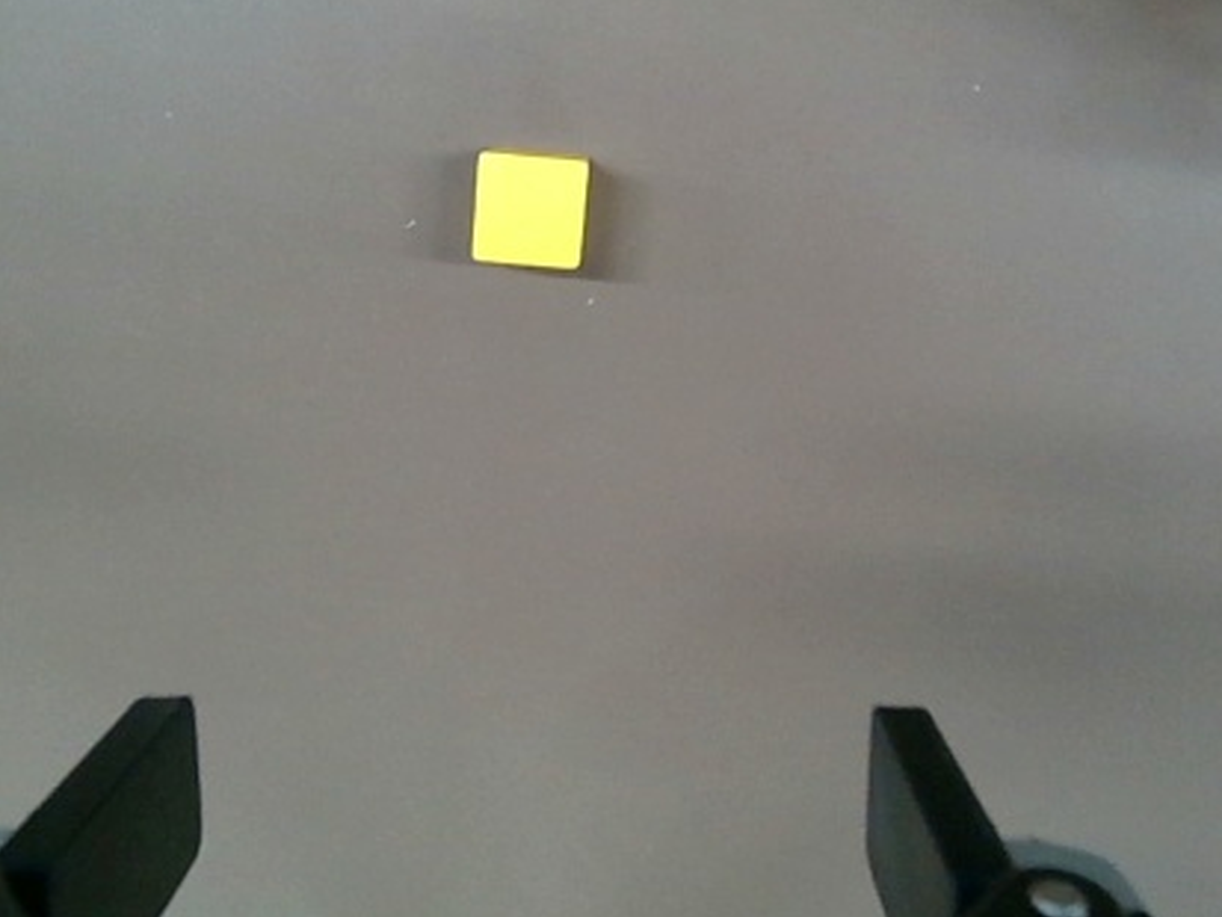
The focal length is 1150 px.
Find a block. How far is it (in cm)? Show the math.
Position in the image: (531, 196)
Endpoints: (474, 206), (583, 214)
Apparent span = √((583 - 474)² + (214 - 206)²) = 109 px
True span ≈ 5.0 cm
Depth = focal length · true span / apparent span = 1150 · 5.0 / 109 = 52.8 cm
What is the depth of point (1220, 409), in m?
0.58
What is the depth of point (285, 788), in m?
0.63
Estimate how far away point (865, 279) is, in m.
0.58
